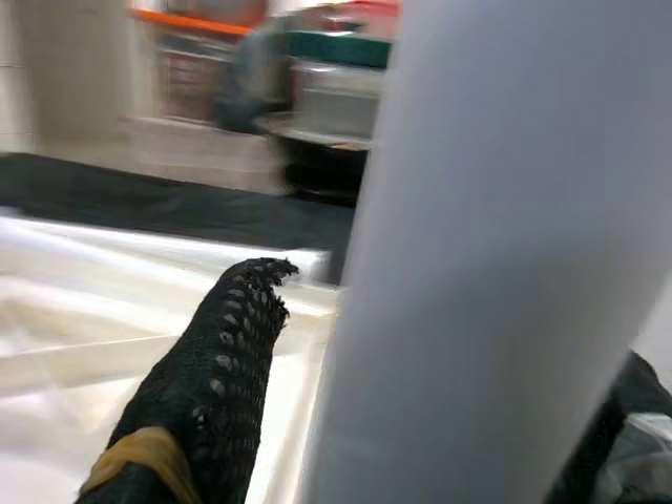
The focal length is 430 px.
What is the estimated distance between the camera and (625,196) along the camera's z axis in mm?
42

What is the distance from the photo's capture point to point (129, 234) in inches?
19.37

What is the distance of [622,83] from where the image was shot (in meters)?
0.039

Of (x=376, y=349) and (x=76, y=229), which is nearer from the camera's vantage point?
(x=376, y=349)

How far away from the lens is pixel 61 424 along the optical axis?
0.945 feet

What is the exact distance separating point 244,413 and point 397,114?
46 millimetres

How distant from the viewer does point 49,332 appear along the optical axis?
0.367 metres

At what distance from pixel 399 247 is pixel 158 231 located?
1.891 feet

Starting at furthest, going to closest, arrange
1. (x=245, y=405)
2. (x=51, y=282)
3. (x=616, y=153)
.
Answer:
(x=51, y=282), (x=245, y=405), (x=616, y=153)

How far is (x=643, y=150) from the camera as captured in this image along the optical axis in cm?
4.1

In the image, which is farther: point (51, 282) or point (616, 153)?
point (51, 282)

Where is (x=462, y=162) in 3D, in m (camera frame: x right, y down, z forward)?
(0.013, -0.008, 0.043)

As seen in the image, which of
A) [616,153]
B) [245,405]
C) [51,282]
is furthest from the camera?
[51,282]

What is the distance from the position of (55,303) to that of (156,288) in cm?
8.7

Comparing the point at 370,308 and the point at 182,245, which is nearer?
the point at 370,308

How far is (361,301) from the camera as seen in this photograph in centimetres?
5.2

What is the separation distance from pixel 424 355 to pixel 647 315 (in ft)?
0.084

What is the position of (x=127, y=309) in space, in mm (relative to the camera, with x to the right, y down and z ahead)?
(-189, 58, 384)

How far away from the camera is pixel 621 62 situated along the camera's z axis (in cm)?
3.9

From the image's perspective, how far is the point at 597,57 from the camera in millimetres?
39

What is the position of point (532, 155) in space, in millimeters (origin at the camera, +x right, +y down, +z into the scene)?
(19, -9, 42)

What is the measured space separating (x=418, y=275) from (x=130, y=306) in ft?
1.295

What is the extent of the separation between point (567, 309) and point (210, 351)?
0.157ft
